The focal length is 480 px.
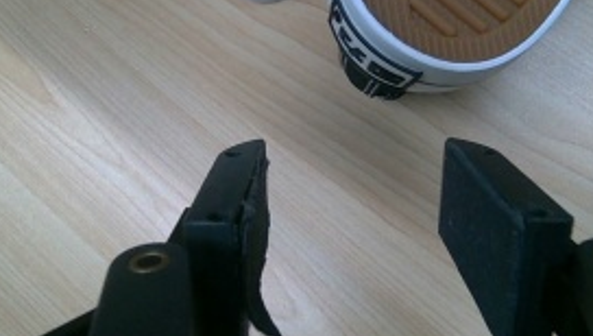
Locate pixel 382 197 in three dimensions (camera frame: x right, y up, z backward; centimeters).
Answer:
(3.7, -1.2, -20.0)

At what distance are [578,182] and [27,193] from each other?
0.809 ft

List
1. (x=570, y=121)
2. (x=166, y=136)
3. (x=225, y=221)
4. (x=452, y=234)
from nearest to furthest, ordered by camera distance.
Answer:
(x=225, y=221) → (x=452, y=234) → (x=570, y=121) → (x=166, y=136)

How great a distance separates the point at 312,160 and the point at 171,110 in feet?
0.23

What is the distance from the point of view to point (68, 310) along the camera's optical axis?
0.732 feet

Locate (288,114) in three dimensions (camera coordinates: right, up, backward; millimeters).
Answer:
(-3, 24, -211)

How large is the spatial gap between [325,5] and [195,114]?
0.256 ft

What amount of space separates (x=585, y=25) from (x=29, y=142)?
259mm

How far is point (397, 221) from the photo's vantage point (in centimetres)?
19.8

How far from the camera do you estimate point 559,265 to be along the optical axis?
71 millimetres

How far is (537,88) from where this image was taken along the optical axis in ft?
0.63

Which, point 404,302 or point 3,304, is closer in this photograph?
point 404,302

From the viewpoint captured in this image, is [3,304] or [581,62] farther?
[3,304]

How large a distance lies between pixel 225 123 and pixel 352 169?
61 millimetres

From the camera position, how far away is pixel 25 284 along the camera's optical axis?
0.749 feet

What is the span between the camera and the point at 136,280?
6.7 cm

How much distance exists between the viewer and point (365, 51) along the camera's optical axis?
0.13m

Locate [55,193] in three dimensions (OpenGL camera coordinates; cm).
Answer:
(-11.4, -1.2, -22.9)

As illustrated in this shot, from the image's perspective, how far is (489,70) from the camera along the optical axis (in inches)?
5.19

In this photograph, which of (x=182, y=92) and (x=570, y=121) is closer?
(x=570, y=121)

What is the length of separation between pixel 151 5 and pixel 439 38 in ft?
0.51

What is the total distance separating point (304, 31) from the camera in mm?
213

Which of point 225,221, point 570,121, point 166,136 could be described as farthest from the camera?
point 166,136
